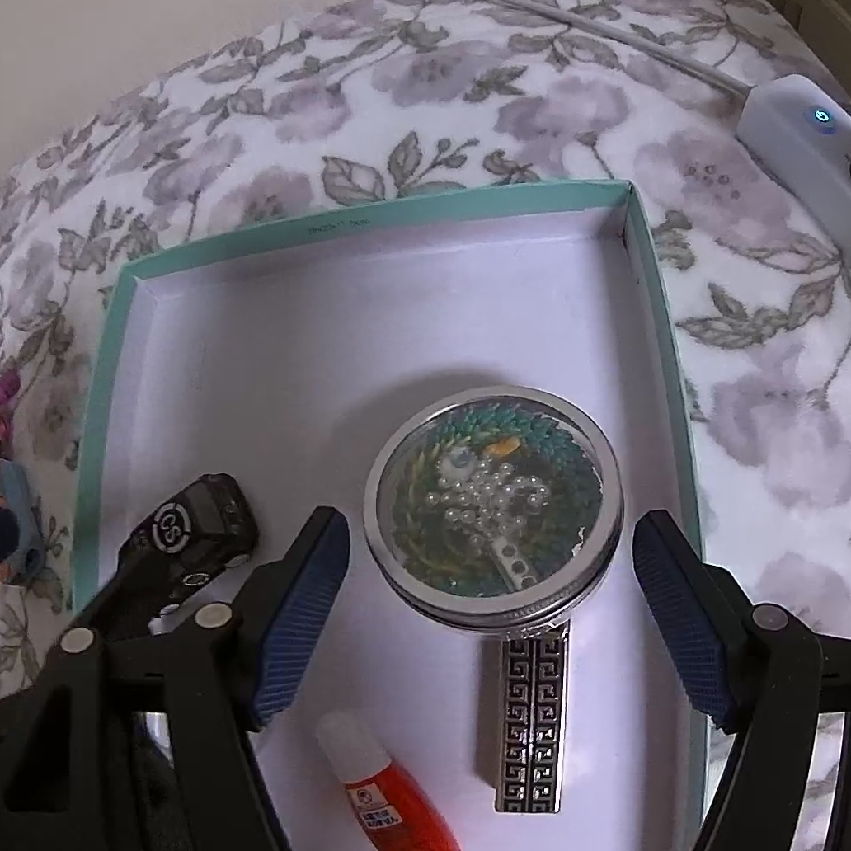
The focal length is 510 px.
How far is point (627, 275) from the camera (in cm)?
18.8
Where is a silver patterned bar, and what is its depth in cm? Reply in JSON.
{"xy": [530, 721], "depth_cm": 12.9}
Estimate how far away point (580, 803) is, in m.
0.126
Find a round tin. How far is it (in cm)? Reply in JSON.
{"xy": [495, 525], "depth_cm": 11.4}
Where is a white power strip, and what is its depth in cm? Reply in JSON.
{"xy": [828, 170], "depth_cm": 17.0}
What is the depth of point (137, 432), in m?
0.192
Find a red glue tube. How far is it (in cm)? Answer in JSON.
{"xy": [394, 796], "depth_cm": 11.9}
